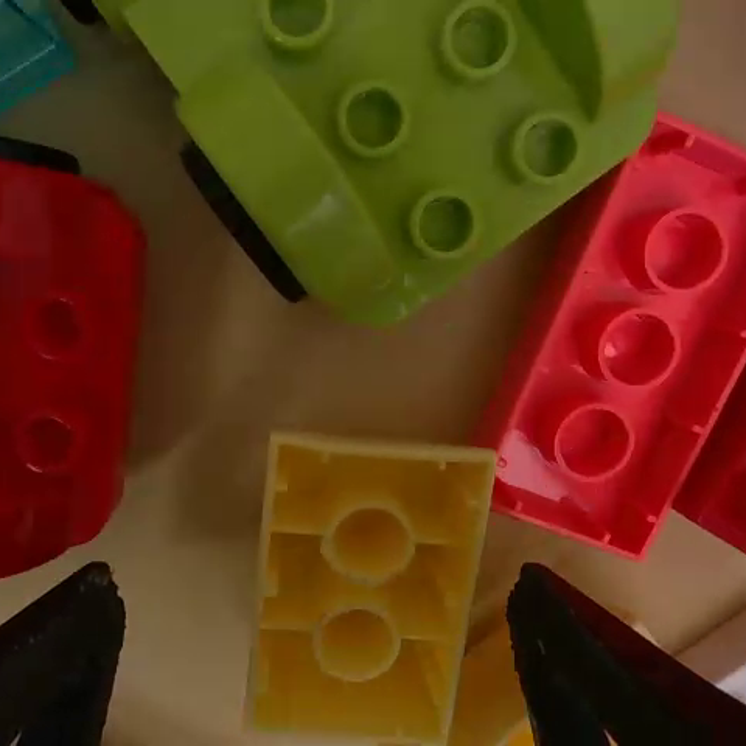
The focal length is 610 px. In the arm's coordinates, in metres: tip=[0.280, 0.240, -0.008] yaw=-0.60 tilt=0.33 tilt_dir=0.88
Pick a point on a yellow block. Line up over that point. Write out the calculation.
Yellow block: pixel (367, 547)
Going straight down, the gripper lands at: (313, 599)
Error right in the picture ≈ 0.008 m
Error up in the picture ≈ 0.009 m
Picture right, in the arm's axes = (cos(yaw), sin(yaw)) = (cos(-0.60), sin(-0.60)) = (0.825, -0.565)
Picture up, in the arm's axes = (-sin(yaw), cos(yaw)) = (0.565, 0.825)
Move = error right · picture right + error up · picture up = 0.008 · (0.825, -0.565) + 0.009 · (0.565, 0.825) = (0.012, 0.003) m
Goal = tip + move = (0.280, 0.240) + (0.012, 0.003) = (0.292, 0.243) m
Distance to move = √(0.012² + 0.003²) = 0.012 m
Already lined up (within 0.02 m)? 0.012 < 0.02, so yes
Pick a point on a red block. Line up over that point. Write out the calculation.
Red block: pixel (637, 342)
Going straight down, the gripper lands at: (313, 599)
Error right in the picture ≈ 0.055 m
Error up in the picture ≈ 0.039 m
Picture right, in the arm's axes = (cos(yaw), sin(yaw)) = (cos(-0.60), sin(-0.60)) = (0.825, -0.565)
Picture up, in the arm's axes = (-sin(yaw), cos(yaw)) = (0.565, 0.825)
Move = error right · picture right + error up · picture up = 0.055 · (0.825, -0.565) + 0.039 · (0.565, 0.825) = (0.067, 0.001) m
Goal = tip + move = (0.280, 0.240) + (0.067, 0.001) = (0.347, 0.241) m
Distance to move = √(0.067² + 0.001²) = 0.067 m
Already lined up (within 0.02 m)? 0.067 ≥ 0.02, so no
